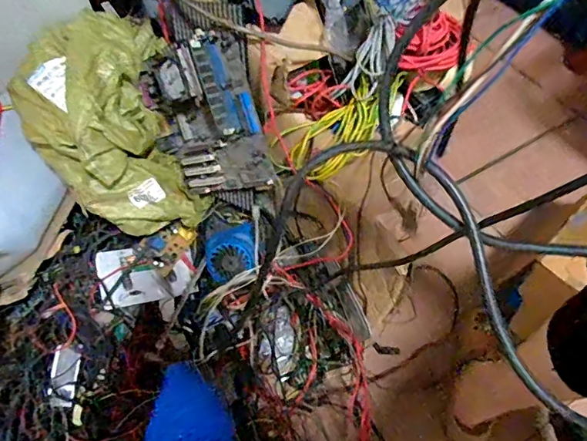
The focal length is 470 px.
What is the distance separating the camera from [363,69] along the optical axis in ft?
2.373

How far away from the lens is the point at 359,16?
709mm

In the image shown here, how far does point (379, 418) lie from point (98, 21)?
82.7 centimetres

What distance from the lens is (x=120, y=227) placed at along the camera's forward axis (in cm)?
74.4

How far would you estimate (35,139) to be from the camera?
69.2cm

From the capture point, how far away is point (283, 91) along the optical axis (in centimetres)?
70.3

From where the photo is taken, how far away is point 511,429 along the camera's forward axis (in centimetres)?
77.5

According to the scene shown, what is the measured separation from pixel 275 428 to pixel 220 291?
0.256 meters

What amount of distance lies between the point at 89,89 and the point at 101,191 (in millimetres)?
153

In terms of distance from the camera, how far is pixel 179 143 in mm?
812

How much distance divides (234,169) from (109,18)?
1.109 ft

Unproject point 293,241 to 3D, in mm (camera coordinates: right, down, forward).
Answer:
(1, 37, 818)

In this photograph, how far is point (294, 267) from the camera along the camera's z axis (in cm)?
81.6

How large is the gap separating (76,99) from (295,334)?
53.6 cm

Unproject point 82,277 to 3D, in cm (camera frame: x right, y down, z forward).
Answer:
(-35.2, 9.6, 77.6)

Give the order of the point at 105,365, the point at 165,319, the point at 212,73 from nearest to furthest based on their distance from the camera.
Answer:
the point at 212,73, the point at 105,365, the point at 165,319

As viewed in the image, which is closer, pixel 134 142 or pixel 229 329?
pixel 134 142

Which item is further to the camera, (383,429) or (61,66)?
(383,429)

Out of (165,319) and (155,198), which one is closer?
(155,198)

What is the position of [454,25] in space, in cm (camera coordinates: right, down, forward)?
(27.3, -32.9, 78.9)

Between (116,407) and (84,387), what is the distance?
2.65 inches

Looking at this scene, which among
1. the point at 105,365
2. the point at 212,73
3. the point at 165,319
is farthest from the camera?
the point at 165,319

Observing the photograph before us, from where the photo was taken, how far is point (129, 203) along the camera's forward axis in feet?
2.413
